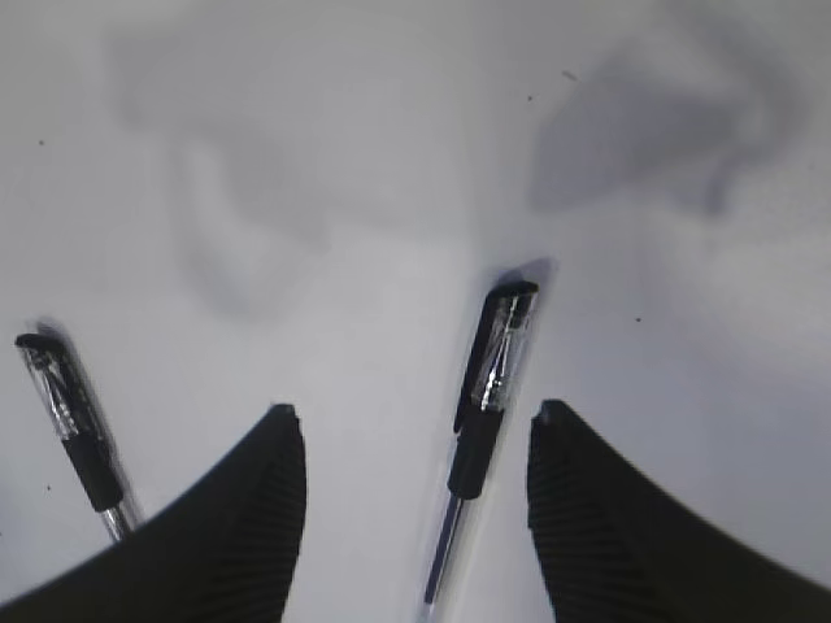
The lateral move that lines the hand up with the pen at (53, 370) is 12 centimeters to the left.
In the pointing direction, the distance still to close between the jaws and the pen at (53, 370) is 9 centimeters.
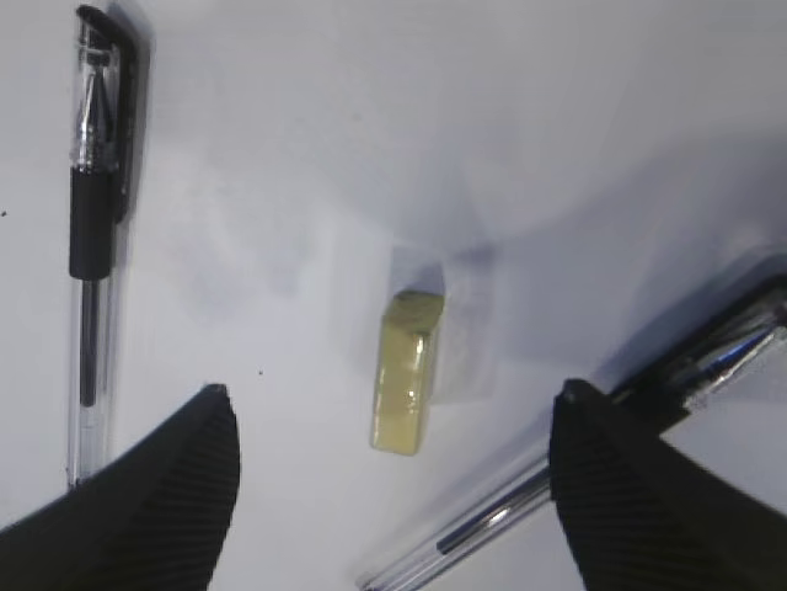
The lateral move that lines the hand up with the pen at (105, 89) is 7 centimeters to the left.
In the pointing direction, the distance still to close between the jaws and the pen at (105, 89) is 5 centimeters.
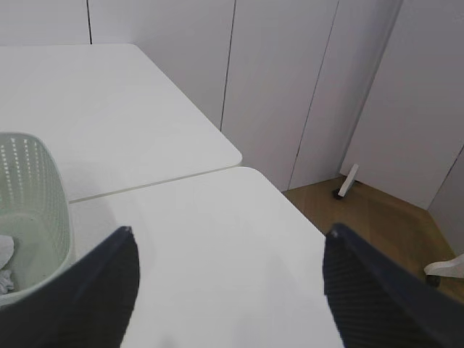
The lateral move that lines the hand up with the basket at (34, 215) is 21 centimeters to the left.
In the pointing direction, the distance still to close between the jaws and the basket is 23 centimeters.
